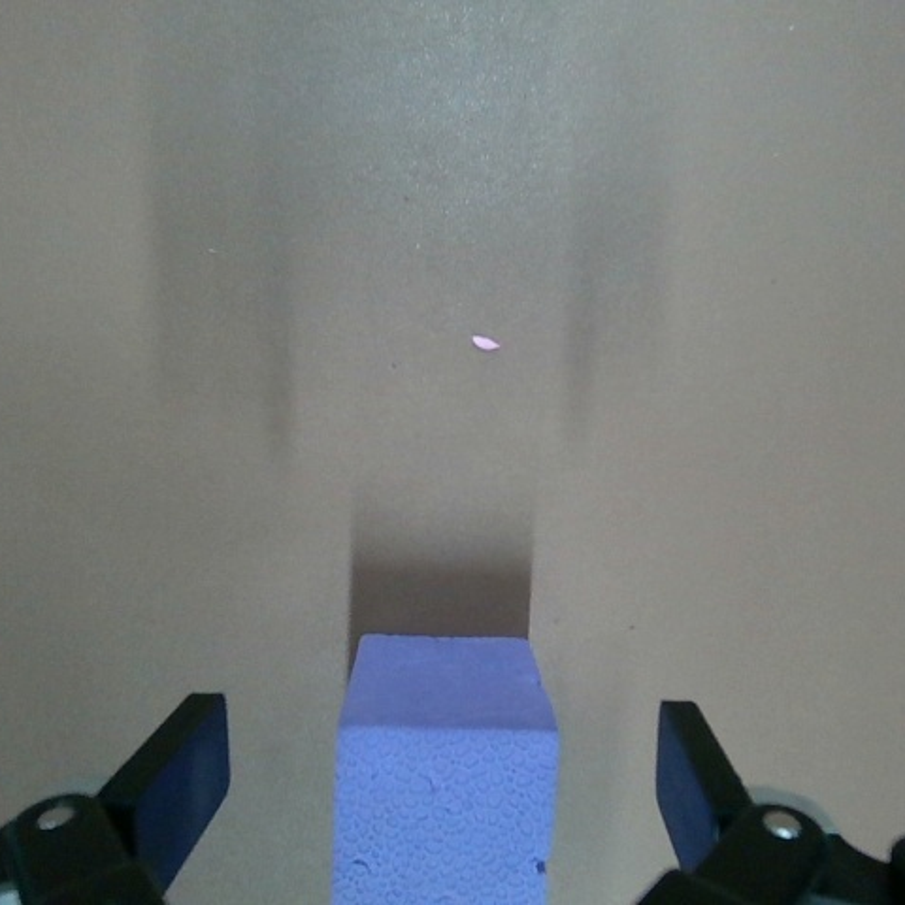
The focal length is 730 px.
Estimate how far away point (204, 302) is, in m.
0.231
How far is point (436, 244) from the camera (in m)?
0.234
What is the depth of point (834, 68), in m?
0.235
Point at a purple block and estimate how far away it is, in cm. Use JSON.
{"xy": [449, 740], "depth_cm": 19.3}
